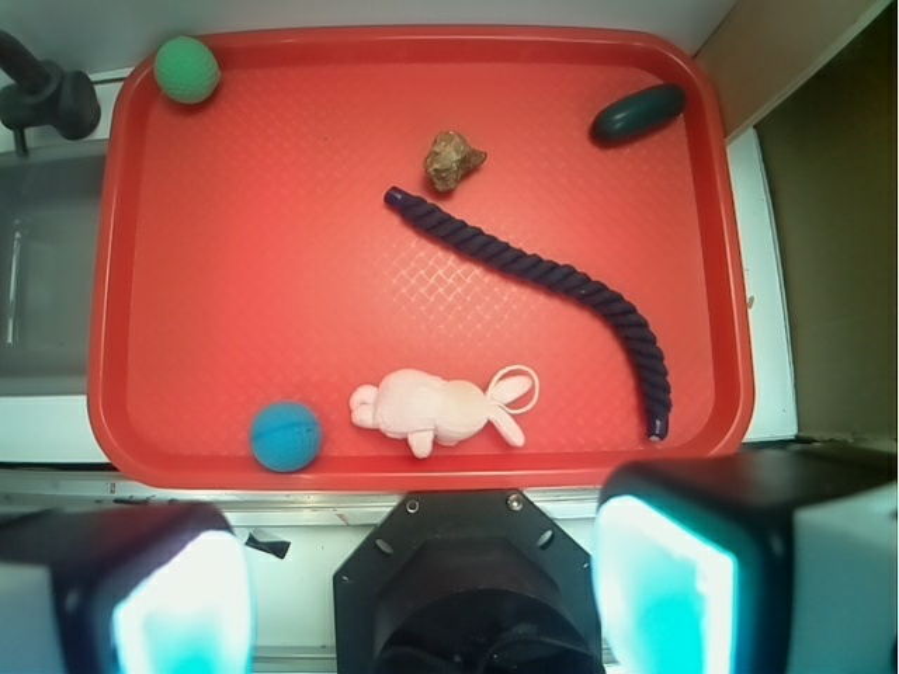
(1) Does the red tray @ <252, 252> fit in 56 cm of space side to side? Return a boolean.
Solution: True
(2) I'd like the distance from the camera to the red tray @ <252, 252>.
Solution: 29.0 cm.
